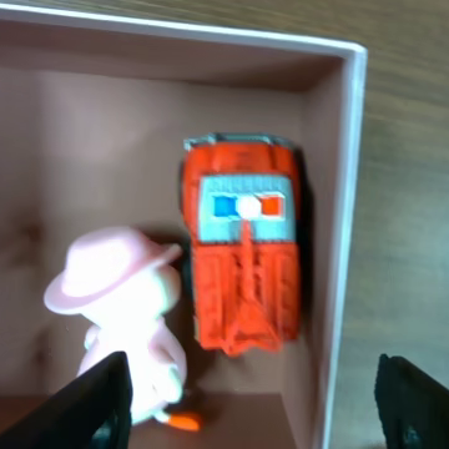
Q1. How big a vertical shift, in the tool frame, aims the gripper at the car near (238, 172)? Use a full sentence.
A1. According to the wrist camera, the car sits relative to the claw's center line at 0.017 m up.

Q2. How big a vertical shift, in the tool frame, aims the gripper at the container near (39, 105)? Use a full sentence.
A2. According to the wrist camera, the container sits relative to the claw's center line at 0.039 m up.

